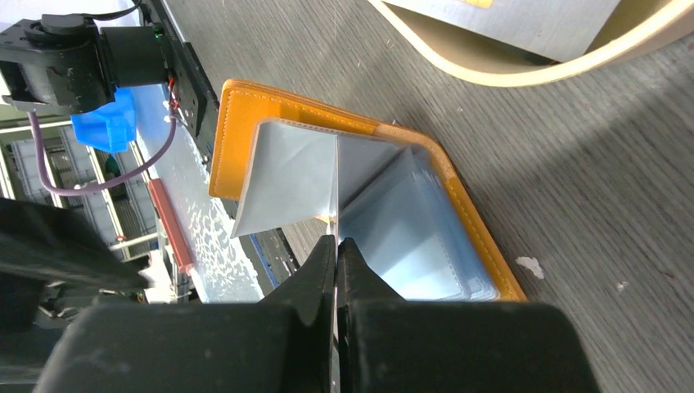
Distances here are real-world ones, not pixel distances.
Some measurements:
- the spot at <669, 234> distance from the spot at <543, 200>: 33 mm
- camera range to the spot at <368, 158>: 145 mm
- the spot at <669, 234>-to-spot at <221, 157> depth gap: 58 mm
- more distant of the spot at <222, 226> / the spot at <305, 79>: The spot at <222, 226>
